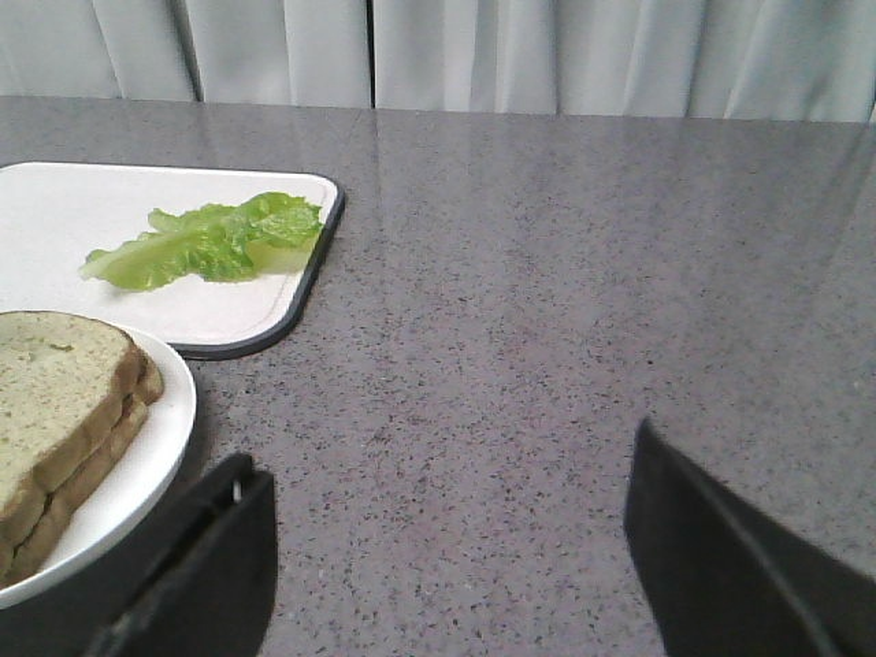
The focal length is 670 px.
Prompt: If the gripper closed right now aiming at the crinkled green lettuce, on which side of the gripper, from the camera's view, would the crinkled green lettuce be left behind, left or right?
Response: Left.

Prompt: To drag the crinkled green lettuce toward the middle of the image, which side of it do you hold, left or right?
Response: Right.

Prompt: Does the left half of the photo contain more or less of the plate located at (126, 496) than the right half?
Response: More.

Prompt: To grab the plate located at (126, 496), should the gripper move toward the right or left side of the image?
Response: Left.

